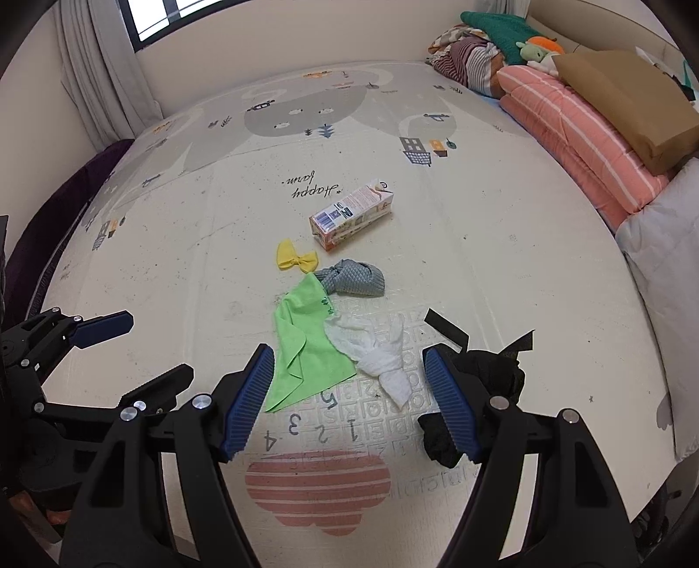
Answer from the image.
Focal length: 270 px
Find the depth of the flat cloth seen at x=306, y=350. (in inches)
11.9 inches.

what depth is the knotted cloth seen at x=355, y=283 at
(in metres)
0.316 metres.

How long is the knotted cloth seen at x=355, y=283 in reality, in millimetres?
88 millimetres.

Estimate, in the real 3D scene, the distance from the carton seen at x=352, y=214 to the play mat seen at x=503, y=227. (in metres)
0.240 metres.

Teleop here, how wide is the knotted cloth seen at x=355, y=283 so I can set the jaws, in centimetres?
4.4 centimetres.

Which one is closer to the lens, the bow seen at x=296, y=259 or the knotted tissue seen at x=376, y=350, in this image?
The knotted tissue.

